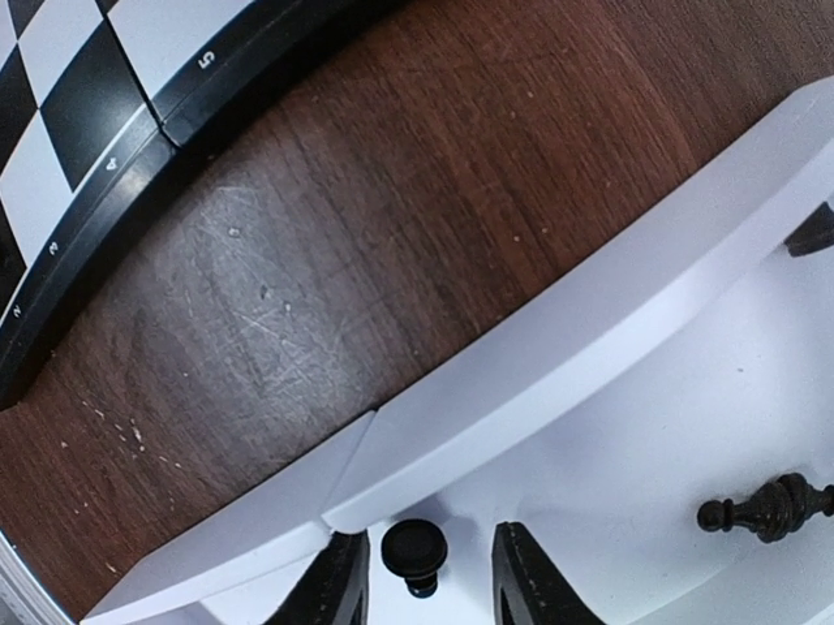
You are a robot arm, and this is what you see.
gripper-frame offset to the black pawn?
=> Left: 0.4 centimetres, down: 0.0 centimetres, back: 0.2 centimetres
